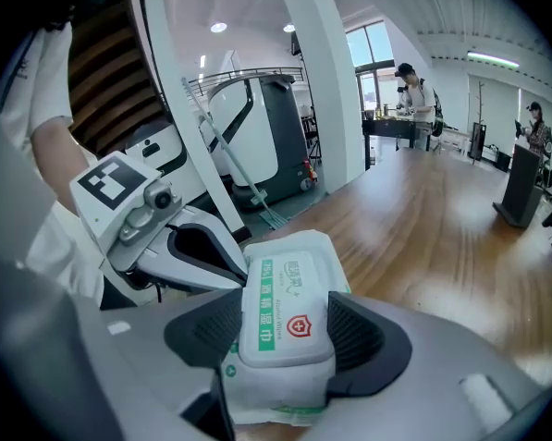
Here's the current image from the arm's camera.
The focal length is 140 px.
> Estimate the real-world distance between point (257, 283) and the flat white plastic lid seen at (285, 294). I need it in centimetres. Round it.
around 3cm
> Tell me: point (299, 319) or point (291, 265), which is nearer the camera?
point (299, 319)
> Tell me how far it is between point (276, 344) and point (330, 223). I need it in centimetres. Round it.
around 20cm
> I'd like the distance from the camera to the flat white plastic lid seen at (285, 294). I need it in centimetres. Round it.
around 10cm
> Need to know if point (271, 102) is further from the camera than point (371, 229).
yes
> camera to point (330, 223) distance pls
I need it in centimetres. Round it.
around 23cm
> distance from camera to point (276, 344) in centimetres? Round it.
around 7cm
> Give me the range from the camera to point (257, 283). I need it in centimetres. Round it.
around 12cm
